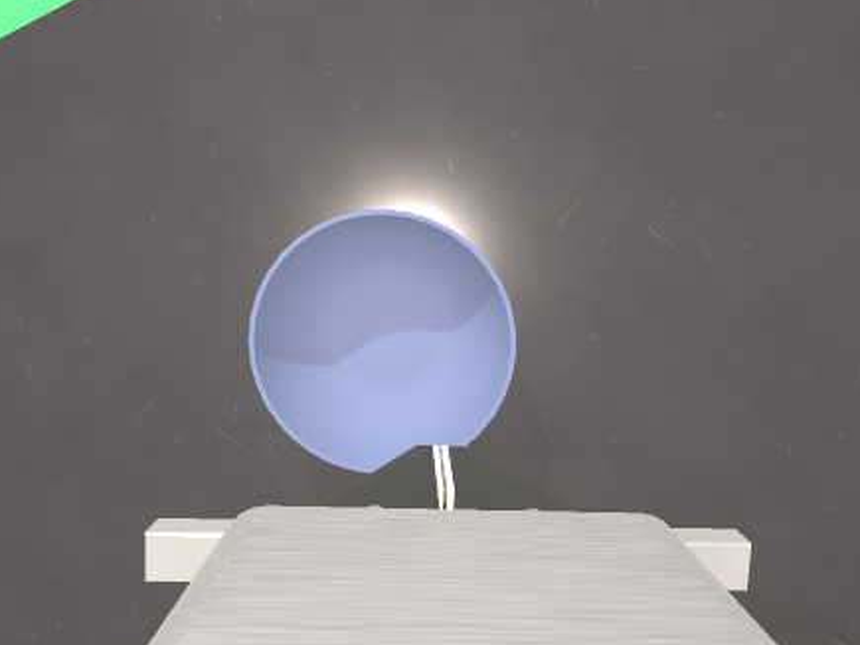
The displacement from the fingertips to the bowl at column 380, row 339 in the end-effector frame is 0.031 metres left, 0.008 metres up and 0.149 metres forward.
The displacement from the fingertips to the surface at column 339, row 149 in the end-effector frame is 0.057 metres left, 0.131 metres up and 0.154 metres forward.
The displacement from the fingertips to the surface at column 155, row 163 in the end-effector frame is 0.177 metres left, 0.122 metres up and 0.160 metres forward.
The displacement from the fingertips to the surface at column 149, row 109 in the end-effector frame is 0.179 metres left, 0.156 metres up and 0.160 metres forward.
